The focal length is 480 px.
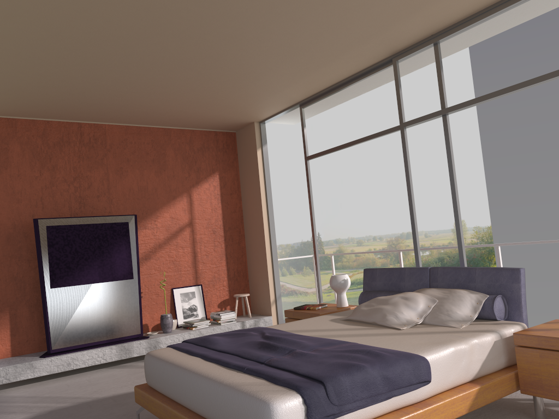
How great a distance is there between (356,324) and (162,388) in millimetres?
1611

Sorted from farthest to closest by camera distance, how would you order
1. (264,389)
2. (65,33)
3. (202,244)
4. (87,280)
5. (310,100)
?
(202,244), (310,100), (87,280), (65,33), (264,389)

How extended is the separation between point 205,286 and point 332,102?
322cm

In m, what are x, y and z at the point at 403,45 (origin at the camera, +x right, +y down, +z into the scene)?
(1.25, -1.65, 4.85)

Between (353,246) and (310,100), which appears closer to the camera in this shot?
(310,100)

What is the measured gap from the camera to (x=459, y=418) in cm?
326

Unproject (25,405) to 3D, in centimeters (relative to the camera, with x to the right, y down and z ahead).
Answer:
(-239, 185, 456)

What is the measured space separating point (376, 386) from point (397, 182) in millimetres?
21966

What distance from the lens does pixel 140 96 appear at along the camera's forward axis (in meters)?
5.65

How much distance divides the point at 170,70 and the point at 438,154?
20697mm

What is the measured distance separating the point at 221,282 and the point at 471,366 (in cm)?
474

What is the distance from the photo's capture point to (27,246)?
589cm

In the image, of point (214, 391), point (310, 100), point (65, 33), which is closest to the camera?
point (214, 391)

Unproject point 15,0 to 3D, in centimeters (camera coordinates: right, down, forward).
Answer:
(-186, -147, 340)

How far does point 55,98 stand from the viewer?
5458 mm

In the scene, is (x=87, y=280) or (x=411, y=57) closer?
(x=411, y=57)

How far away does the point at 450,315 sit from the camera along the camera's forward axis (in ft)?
11.8

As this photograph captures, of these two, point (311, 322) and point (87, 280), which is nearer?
point (311, 322)

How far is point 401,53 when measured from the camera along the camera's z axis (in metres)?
4.99

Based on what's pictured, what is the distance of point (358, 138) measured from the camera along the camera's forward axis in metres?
24.0

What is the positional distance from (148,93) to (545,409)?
15.9 feet

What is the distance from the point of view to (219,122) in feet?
23.3

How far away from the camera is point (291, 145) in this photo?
79.9ft
